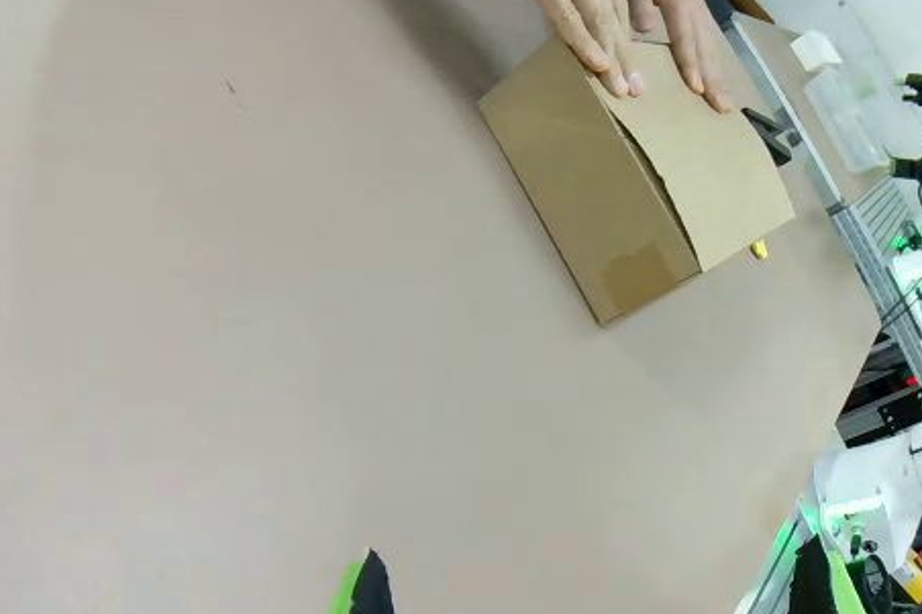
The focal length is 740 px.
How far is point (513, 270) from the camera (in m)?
0.461
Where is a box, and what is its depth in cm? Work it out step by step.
Pixel: (637, 170)
Edges: (592, 75), (703, 272)
Apparent size = √((703 - 592)² + (272 - 75)²) = 226 px
True size ≈ 14.3 cm
Depth = focal length · true size / apparent size = 740 · 14.3 / 226 = 46.8 cm
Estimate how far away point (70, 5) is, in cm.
29.1
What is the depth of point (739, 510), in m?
0.539
